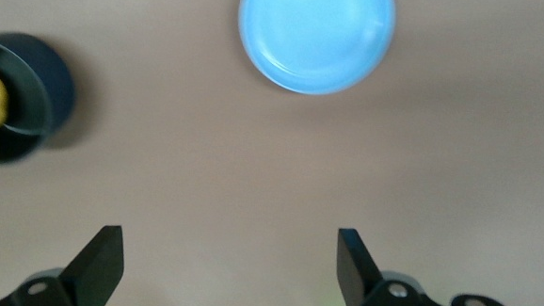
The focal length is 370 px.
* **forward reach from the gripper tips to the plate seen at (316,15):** 34.8 centimeters
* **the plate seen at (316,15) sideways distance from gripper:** 9.5 centimeters right
